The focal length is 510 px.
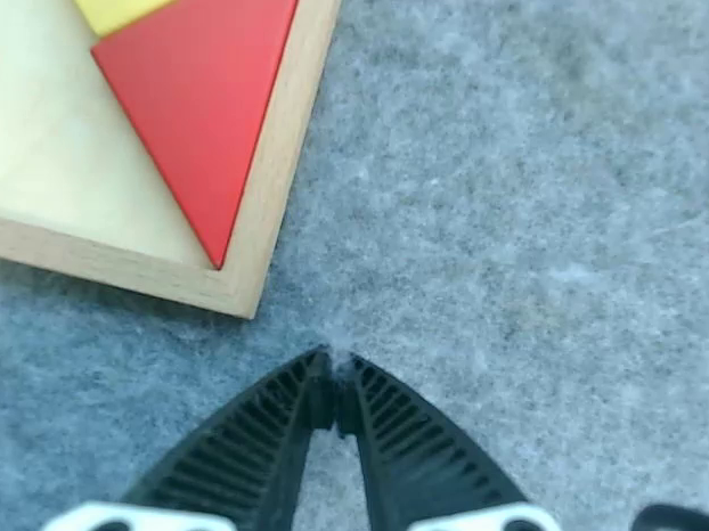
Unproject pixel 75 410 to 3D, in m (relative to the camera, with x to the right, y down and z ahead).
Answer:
(-0.070, 0.037, 0.132)

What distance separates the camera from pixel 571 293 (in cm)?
13.8

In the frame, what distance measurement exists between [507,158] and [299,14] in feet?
0.226

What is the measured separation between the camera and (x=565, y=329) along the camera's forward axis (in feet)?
0.450

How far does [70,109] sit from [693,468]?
0.628ft

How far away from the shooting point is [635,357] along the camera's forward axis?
137 millimetres

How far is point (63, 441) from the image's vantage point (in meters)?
0.131

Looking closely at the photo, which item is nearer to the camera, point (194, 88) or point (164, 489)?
point (164, 489)

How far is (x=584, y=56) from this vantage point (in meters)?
0.147

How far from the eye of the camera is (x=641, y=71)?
147 mm

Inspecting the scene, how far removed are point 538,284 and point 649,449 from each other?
5.1 cm

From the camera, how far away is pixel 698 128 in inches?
5.71

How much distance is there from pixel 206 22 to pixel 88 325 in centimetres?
8.5

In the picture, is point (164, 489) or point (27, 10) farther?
point (27, 10)

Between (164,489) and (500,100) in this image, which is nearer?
(164,489)

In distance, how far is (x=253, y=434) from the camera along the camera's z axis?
9.9 centimetres

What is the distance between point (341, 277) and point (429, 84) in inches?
2.37

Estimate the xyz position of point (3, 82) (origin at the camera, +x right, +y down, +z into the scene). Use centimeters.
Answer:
(-9.5, -5.0, 14.2)

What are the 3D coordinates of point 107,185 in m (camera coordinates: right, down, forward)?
(-0.066, -0.021, 0.139)

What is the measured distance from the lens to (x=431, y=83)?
14.5 cm

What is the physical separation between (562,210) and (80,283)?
131 mm
